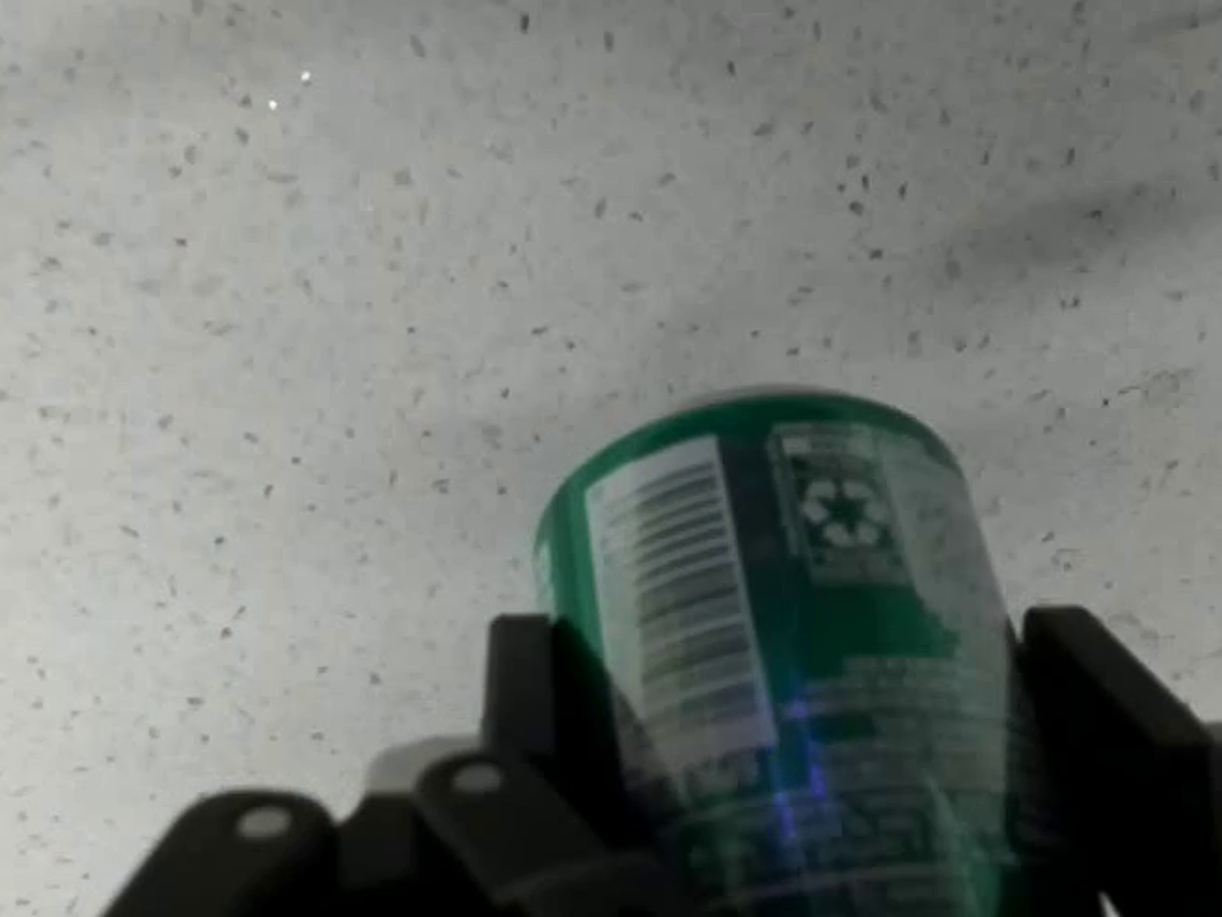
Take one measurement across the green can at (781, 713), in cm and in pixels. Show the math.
Real size ≈ 4.3 cm
Opposite edges: (624, 760), (1010, 645)
Apparent size = √((1010 - 624)² + (760 - 645)²) = 403 px
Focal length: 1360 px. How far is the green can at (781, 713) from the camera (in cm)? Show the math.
Distance from the camera = focal length × real size / apparent size = 1360 × 4.3 / 403 = 14.5 cm
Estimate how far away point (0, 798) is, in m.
0.306
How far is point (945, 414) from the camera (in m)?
0.270
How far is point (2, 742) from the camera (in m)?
0.297
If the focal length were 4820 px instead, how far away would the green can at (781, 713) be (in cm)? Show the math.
Distance from the camera = focal length × real size / apparent size = 4820 × 4.3 / 403 = 51.4 cm
